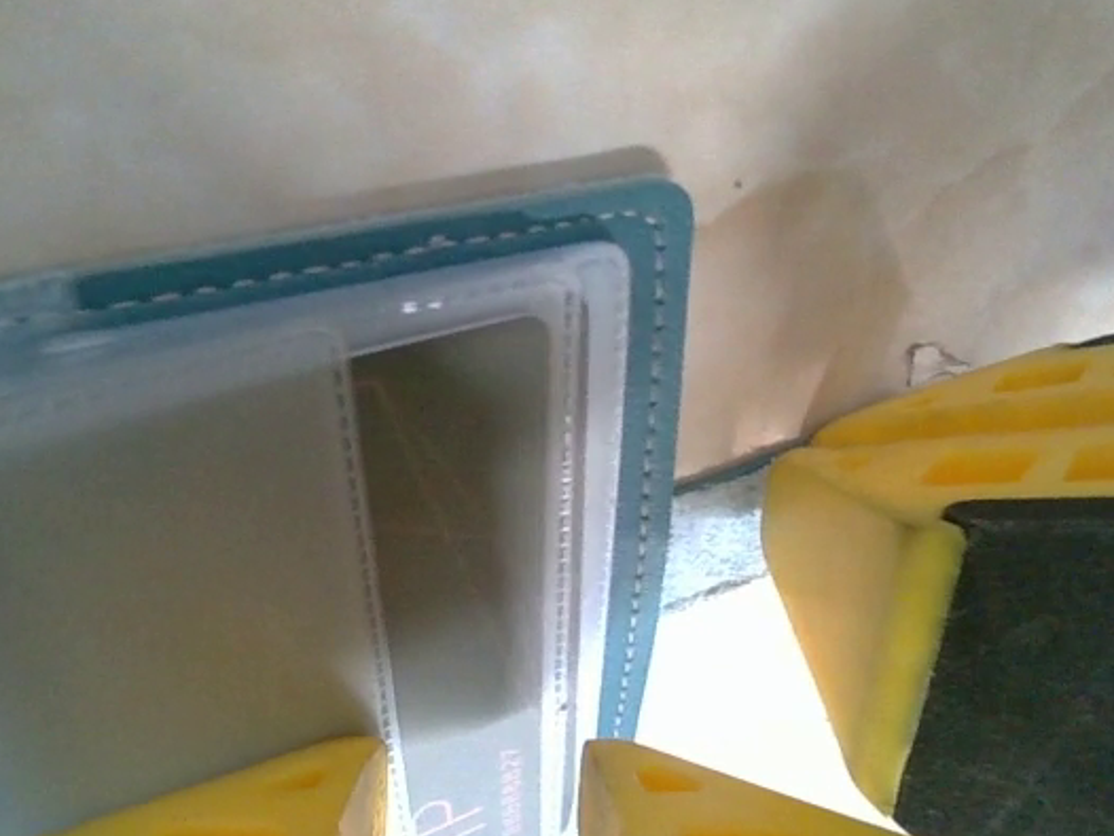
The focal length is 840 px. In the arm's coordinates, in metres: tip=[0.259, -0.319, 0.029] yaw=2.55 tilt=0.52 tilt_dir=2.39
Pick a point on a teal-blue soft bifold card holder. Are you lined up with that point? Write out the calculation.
Teal-blue soft bifold card holder: at (649, 360)
Where the gripper would land: (450, 733)
Offset right in the picture ≈ 0.026 m
Offset up in the picture ≈ 0.043 m
Picture right, in the arm's axes = (cos(yaw), sin(yaw)) = (cos(2.55), sin(2.55)) = (-0.830, 0.558)
Picture up, in the arm's axes = (-sin(yaw), cos(yaw)) = (-0.558, -0.830)
Move = offset right * picture right + offset up * picture up = 0.026 * (-0.830, 0.558) + 0.043 * (-0.558, -0.830) = (-0.046, -0.021) m
Goal = tip + move = (0.259, -0.319) + (-0.046, -0.021) = (0.213, -0.340) m
Distance to move = sqrt((-0.046)^2 + (-0.021)^2) = 0.051 m
Lined up (within 0.02 m)? 0.051 >= 0.02, so no
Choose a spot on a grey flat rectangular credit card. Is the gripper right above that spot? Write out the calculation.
Grey flat rectangular credit card: at (456, 633)
Where the gripper would land: (450, 733)
Offset right in the picture ≈ 0.002 m
Offset up in the picture ≈ 0.016 m
Picture right, in the arm's axes = (cos(yaw), sin(yaw)) = (cos(2.55), sin(2.55)) = (-0.830, 0.558)
Picture up, in the arm's axes = (-sin(yaw), cos(yaw)) = (-0.558, -0.830)
Move = offset right * picture right + offset up * picture up = 0.002 * (-0.830, 0.558) + 0.016 * (-0.558, -0.830) = (-0.011, -0.012) m
Goal = tip + move = (0.259, -0.319) + (-0.011, -0.012) = (0.248, -0.331) m
Distance to move = sqrt((-0.011)^2 + (-0.012)^2) = 0.016 m
Lined up (within 0.02 m)? 0.016 < 0.02, so yes
